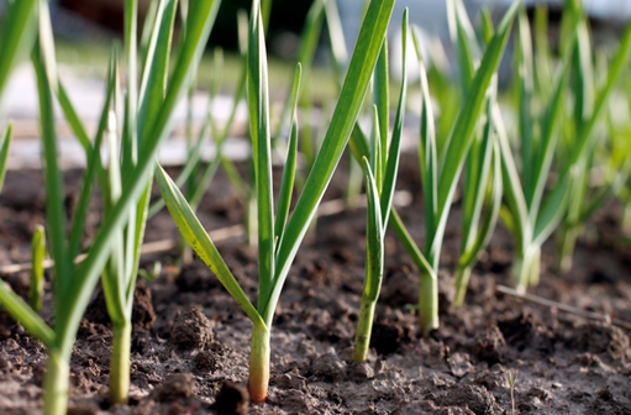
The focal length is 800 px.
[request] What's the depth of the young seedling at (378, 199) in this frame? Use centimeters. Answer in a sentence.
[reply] In camera coordinates, the young seedling at (378, 199) has a depth of 43.4 cm.
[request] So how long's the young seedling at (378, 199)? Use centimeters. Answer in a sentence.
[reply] The maximum extent of the young seedling at (378, 199) is roughly 20.3 cm.
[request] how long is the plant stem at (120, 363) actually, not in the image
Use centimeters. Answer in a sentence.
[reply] The estimate for the length of the plant stem at (120, 363) is 4.0 cm.
